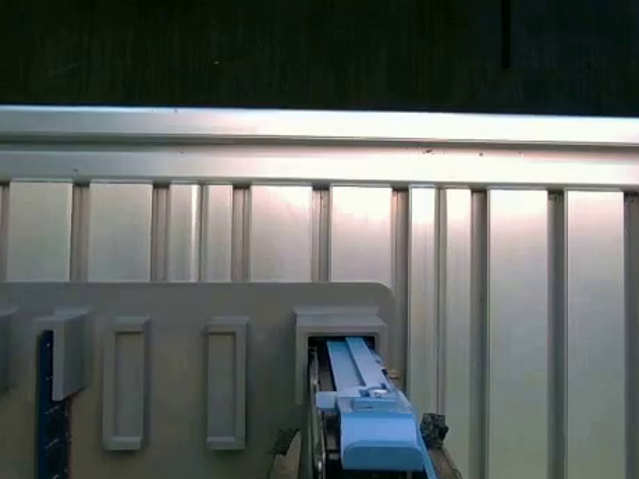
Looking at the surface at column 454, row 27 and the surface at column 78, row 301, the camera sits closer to the surface at column 78, row 301.
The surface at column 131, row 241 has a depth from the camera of 27.1 centimeters.
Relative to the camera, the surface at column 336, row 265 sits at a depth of 27.3 centimeters.
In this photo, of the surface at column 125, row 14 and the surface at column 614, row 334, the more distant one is the surface at column 125, row 14.
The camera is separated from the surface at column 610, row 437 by 27.8 centimeters.
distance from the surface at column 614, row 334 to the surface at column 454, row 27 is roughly 93.2 centimeters
